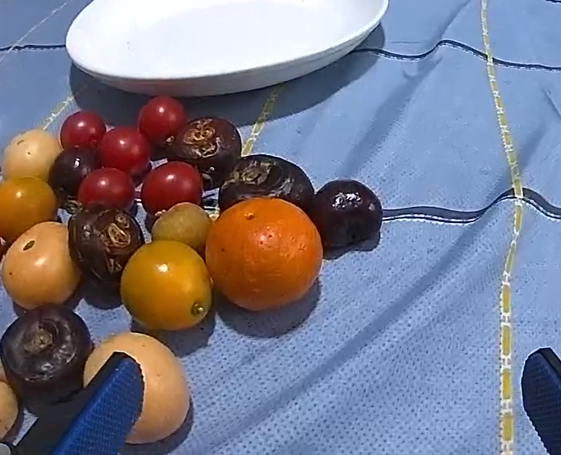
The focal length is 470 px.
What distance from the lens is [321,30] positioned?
0.35m

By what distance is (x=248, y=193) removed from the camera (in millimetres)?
220

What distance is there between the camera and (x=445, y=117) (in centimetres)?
27.4

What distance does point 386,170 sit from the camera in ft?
0.82

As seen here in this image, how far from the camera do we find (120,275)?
0.654 ft

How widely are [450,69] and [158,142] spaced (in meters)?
0.20

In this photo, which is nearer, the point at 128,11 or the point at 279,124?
the point at 279,124

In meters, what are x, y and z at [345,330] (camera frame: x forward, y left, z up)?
(0.190, -0.026, -0.042)

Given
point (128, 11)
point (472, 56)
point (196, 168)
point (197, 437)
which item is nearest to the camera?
point (197, 437)

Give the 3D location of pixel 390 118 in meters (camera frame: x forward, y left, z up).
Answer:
(0.276, -0.066, 0.066)

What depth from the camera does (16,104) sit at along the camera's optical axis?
336 mm

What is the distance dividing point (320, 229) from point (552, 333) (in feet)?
0.37

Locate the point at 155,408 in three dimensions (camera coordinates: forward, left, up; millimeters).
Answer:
(149, 44, -61)

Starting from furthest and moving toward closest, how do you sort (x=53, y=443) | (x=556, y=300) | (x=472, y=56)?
(x=472, y=56), (x=556, y=300), (x=53, y=443)

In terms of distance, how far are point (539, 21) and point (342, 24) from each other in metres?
0.20

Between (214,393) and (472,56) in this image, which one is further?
(472,56)

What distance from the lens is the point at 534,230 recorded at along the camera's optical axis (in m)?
0.21

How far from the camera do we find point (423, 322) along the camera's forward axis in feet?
0.60

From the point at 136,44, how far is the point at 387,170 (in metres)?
0.24

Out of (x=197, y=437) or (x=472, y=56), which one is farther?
(x=472, y=56)

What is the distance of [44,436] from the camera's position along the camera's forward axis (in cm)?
7.7

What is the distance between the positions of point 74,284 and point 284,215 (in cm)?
10.4

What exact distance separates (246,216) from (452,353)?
9.9 centimetres
